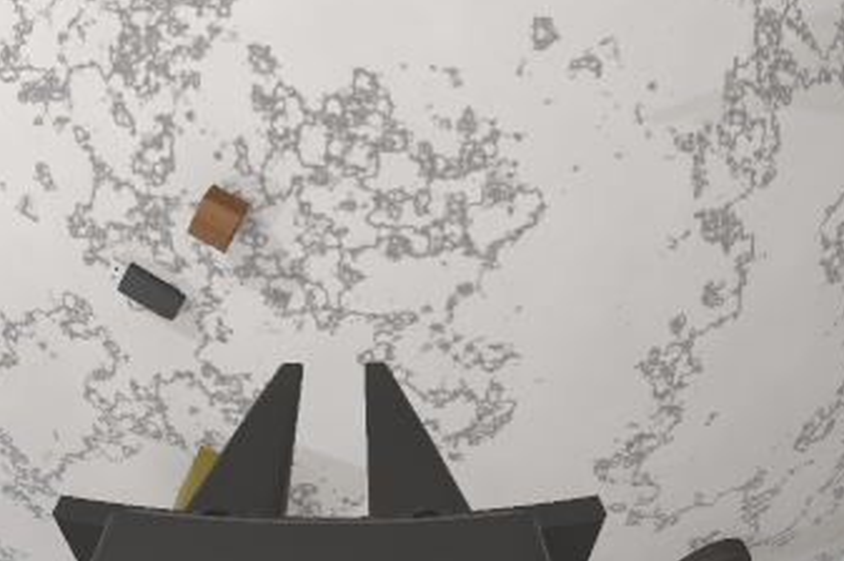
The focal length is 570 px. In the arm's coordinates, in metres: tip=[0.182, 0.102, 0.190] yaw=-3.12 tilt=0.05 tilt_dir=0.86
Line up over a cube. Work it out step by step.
Cube: at (219, 219)
Spot straight below the gripper: (349, 206)
Offset right in the image ≈ -0.056 m
Offset up in the image ≈ 0.002 m
Image right, in the arm's axes = (cos(yaw), sin(yaw)) = (cos(-3.12), sin(-3.12)) = (-1.000, -0.022)
Image up, in the arm's axes = (-sin(yaw), cos(yaw)) = (0.022, -1.000)
Move = offset right × image right + offset up × image up = -0.056 × (-1.000, -0.022) + 0.002 × (0.022, -1.000) = (0.056, -0.001) m
New position = tip + move = (0.182, 0.102) + (0.056, -0.001) = (0.238, 0.101) m
Length of the move = √(0.056² + (-0.001)²) = 0.056 m
Already lined up (within 0.02 m)? 0.056 ≥ 0.02, so no
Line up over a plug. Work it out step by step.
Plug: at (146, 289)
Spot straight below the gripper: (349, 206)
Offset right in the image ≈ -0.103 m
Offset up in the image ≈ -0.040 m
Image right, in the arm's axes = (cos(yaw), sin(yaw)) = (cos(-3.12), sin(-3.12)) = (-1.000, -0.022)
Image up, in the arm's axes = (-sin(yaw), cos(yaw)) = (0.022, -1.000)
Move = offset right × image right + offset up × image up = -0.103 × (-1.000, -0.022) + (-0.040) × (0.022, -1.000) = (0.102, 0.042) m
New position = tip + move = (0.182, 0.102) + (0.102, 0.042) = (0.284, 0.144) m
Length of the move = √(0.102² + 0.042²) = 0.110 m
Already lined up (within 0.02 m)? 0.110 ≥ 0.02, so no
